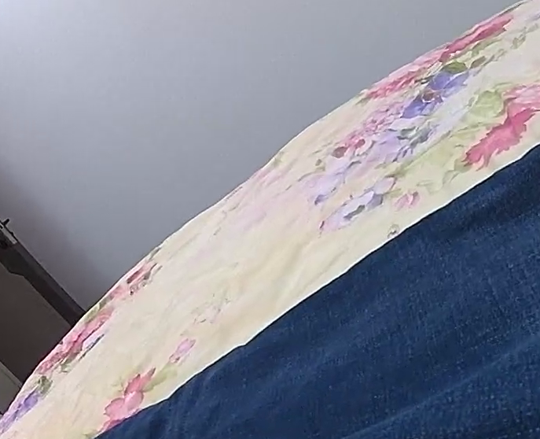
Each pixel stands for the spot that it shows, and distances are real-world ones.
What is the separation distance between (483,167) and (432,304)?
0.509 ft

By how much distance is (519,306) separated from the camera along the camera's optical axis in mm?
224

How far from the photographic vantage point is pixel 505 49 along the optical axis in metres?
0.624

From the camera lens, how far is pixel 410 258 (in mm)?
324

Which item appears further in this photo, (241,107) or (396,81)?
(241,107)

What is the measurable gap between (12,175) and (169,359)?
231.6 cm

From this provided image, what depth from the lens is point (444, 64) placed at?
0.768m

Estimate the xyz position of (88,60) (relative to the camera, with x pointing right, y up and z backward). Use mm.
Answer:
(-732, 650, -2228)

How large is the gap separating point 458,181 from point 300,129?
174.4 cm

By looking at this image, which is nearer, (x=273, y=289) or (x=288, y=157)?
(x=273, y=289)

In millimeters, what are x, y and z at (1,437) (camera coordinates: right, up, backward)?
(-482, -345, -904)

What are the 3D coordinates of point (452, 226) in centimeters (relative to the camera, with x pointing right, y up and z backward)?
(10.0, -0.2, -31.6)

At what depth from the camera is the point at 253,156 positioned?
2.214 m

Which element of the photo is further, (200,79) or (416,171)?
(200,79)

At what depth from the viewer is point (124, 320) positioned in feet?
2.878

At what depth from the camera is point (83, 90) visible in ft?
7.516

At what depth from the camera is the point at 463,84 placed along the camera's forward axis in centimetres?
60.6

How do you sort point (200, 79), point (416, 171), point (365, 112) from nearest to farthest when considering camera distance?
1. point (416, 171)
2. point (365, 112)
3. point (200, 79)

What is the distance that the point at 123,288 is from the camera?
3.776ft

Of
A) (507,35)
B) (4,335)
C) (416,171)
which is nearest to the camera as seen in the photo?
(416,171)

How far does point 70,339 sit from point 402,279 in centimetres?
102.5

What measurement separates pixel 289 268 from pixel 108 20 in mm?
1936

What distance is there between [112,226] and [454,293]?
7.833 feet
